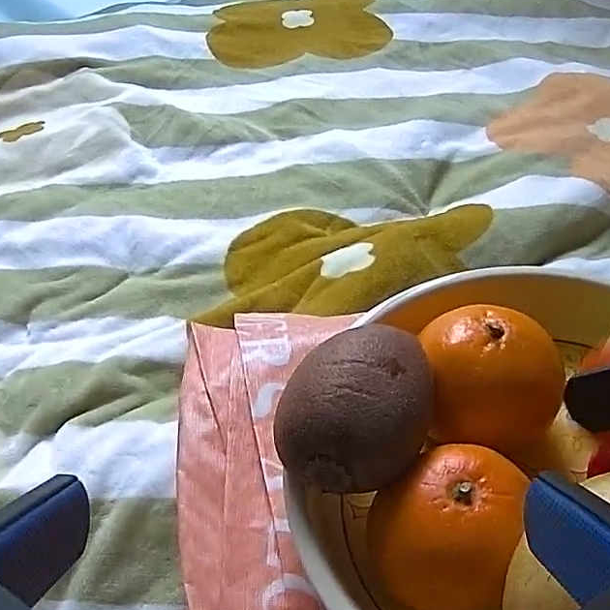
Question: Could you tell me the width of the brown kiwi at x=355, y=408? In inches, please. Roughly is fine. Don't use digits.
Answer: Two inches.

Question: what is distance of the brown kiwi at x=355, y=408 to the camera
In inches, please. Roughly is fine. Don't use digits.
Answer: Nine inches.

